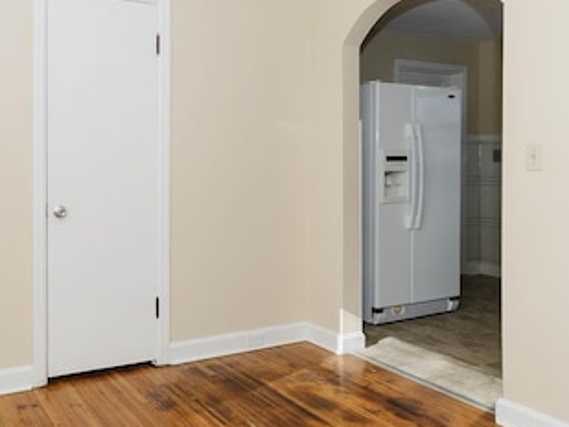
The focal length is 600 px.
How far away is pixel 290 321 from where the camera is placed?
4235 mm

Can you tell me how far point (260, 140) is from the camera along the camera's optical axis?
3.98m

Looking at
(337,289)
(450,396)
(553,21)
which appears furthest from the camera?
(337,289)

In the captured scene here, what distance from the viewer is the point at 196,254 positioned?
12.4 ft

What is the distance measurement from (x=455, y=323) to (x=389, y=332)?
0.60m

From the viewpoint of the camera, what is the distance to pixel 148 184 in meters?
3.54

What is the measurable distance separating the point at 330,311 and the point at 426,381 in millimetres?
760

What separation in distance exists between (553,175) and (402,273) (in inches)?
79.1

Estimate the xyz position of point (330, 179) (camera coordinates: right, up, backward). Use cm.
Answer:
(29, 24, -405)

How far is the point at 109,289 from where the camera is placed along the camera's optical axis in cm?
345

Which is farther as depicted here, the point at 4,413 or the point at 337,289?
the point at 337,289

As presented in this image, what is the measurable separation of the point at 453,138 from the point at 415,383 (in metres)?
2.25

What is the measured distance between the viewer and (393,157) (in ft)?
15.2

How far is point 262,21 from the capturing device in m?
3.92

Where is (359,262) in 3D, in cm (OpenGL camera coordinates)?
(48, -31, -415)

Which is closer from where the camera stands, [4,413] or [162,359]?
[4,413]

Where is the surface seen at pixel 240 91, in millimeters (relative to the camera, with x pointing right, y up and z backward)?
(-295, 806, -3863)

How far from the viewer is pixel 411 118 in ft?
15.5

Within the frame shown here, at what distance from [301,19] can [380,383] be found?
7.76 ft

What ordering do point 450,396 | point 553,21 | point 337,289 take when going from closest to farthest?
point 553,21, point 450,396, point 337,289

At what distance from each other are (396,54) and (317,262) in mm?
2751

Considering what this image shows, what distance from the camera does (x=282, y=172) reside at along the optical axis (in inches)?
162
